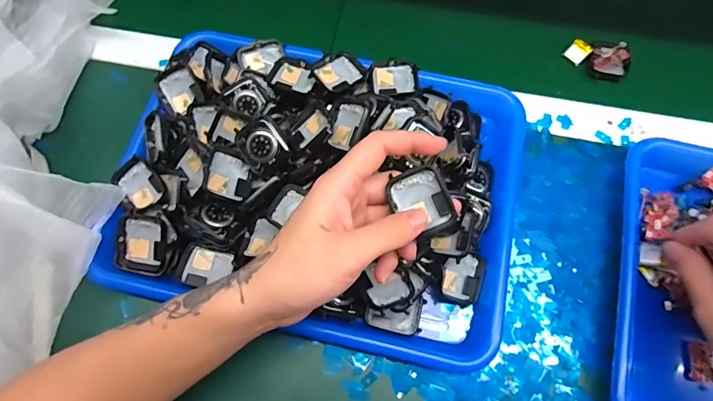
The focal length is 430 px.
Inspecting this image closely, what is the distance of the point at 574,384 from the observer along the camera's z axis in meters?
0.331

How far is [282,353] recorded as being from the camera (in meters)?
0.336

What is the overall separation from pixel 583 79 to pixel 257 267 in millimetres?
379

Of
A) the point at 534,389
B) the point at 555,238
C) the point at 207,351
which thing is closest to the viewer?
the point at 207,351

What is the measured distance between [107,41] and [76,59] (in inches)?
1.64

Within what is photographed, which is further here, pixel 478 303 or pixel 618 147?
pixel 618 147

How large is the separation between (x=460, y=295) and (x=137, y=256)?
26.3cm

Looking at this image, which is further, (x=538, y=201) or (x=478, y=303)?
(x=538, y=201)

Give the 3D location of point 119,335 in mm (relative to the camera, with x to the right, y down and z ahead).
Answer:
(-147, 84, 265)

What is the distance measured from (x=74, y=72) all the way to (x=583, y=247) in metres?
0.503

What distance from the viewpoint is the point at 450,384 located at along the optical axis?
13.06 inches

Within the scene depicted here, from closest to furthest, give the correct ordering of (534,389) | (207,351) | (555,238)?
(207,351) → (534,389) → (555,238)

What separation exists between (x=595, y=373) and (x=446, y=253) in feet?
0.496

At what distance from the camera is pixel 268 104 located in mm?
373

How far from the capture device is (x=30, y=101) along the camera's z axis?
1.229ft

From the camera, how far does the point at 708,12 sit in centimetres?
92.8

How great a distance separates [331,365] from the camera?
33.6 cm

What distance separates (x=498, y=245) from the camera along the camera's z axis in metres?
0.348

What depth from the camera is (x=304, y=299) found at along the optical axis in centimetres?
24.1

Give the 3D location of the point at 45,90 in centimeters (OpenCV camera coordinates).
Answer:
(-28.1, -9.9, 38.6)

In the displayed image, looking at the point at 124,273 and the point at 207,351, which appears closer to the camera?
the point at 207,351

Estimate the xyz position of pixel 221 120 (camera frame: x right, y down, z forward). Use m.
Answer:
(-0.113, -0.067, 0.357)

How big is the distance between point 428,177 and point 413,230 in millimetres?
42
